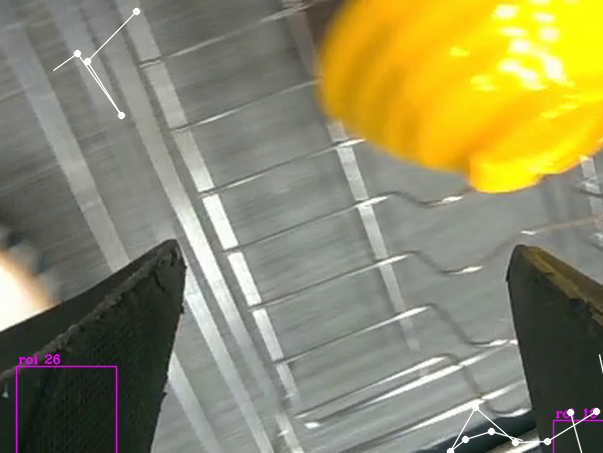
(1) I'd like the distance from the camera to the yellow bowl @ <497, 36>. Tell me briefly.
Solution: 16.9 centimeters or so.
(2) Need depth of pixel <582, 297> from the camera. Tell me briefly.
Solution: I'd say 10.2 centimeters.
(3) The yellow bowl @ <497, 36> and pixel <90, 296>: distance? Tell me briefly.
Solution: That's roughly 12.3 centimeters.
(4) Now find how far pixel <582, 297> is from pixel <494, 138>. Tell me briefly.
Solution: ~9.5 centimeters
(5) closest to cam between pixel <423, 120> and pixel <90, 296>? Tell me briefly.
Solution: Pixel <90, 296> is closer to the camera.
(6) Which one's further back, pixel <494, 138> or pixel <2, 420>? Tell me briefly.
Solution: Pixel <494, 138>, by depth.
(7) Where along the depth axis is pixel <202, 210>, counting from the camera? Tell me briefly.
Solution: 31.1 centimeters or so.
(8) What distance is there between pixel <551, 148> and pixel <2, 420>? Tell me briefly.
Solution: roughly 16.8 centimeters
